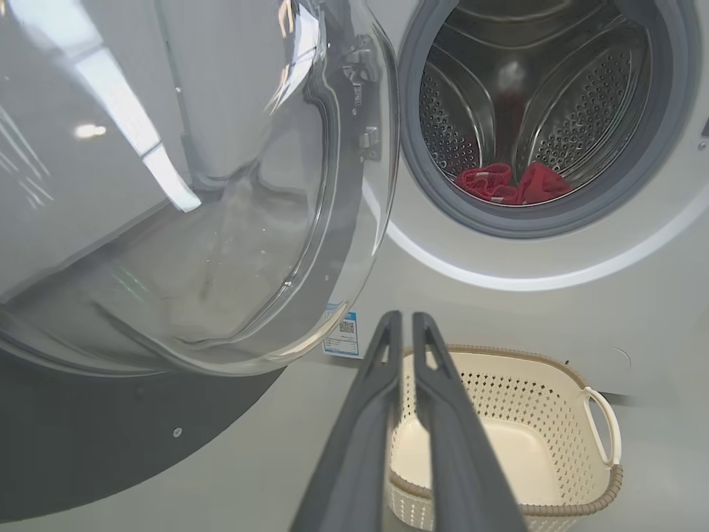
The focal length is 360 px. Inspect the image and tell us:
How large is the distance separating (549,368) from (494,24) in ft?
1.952

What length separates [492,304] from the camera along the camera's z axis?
0.528 m

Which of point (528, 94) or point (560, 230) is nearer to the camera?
point (560, 230)

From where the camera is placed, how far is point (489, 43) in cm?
63.9

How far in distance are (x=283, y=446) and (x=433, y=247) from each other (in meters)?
0.344

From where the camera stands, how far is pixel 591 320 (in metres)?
0.492

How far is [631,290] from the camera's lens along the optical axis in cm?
44.4

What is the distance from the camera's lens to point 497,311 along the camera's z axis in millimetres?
532

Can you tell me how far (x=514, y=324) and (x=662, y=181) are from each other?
27.3cm

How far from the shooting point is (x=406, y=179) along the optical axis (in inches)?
18.56

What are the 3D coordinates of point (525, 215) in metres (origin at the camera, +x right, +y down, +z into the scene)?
(0.222, -0.067, 0.447)

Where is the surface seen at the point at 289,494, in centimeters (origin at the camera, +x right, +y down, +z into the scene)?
(-8.2, 28.8, 44.9)

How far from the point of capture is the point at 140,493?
0.427 m

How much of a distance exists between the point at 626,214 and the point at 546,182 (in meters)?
0.113

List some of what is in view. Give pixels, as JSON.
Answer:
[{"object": "steel drum", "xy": [541, 103]}]

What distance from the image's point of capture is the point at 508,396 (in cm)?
48.7

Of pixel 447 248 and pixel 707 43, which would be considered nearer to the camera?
pixel 707 43

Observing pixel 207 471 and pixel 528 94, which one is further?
pixel 528 94
